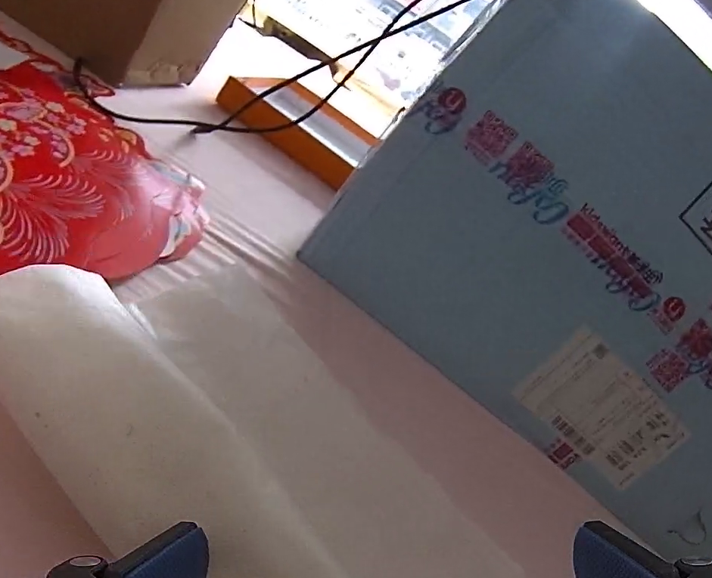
The spot at (621, 464) has a depth from the camera of 37.5 centimeters.
Seen from the camera, the spot at (335, 432) lies at a depth of 26.5 centimeters.
The range from the camera to the spot at (409, 415) is 31.7 centimeters.
The spot at (262, 245) and the spot at (335, 432) sit about 14.9 centimeters from each other.
The camera is separated from the spot at (43, 503) by 14.6 centimeters.
